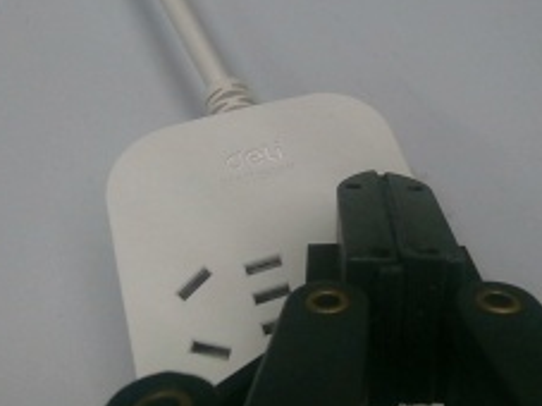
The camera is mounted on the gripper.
Along the viewing direction, how far away is the spot at column 299, row 189 (cm)?
~11.3 cm

Estimate depth: the spot at column 118, row 185. In cm, please.
~11.4 cm

How far from the white power strip at pixel column 223, row 211 is the spot at column 1, row 44 (cm)? Don't guess: give "none" if it isn't shown.
~11.1 cm

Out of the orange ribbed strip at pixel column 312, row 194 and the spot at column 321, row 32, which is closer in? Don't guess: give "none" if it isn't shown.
none

